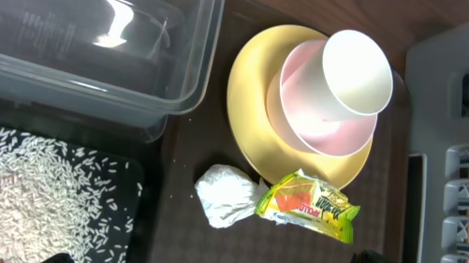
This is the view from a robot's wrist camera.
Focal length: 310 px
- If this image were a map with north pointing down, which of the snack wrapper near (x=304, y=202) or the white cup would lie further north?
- the snack wrapper
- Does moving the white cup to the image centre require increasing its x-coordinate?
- no
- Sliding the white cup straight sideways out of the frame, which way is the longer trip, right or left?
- left
